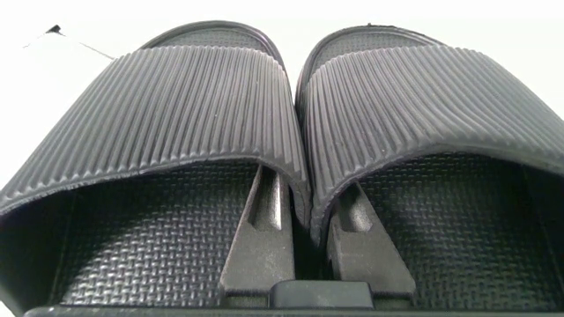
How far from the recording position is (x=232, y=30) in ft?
0.454

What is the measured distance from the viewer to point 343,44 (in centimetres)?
13.6
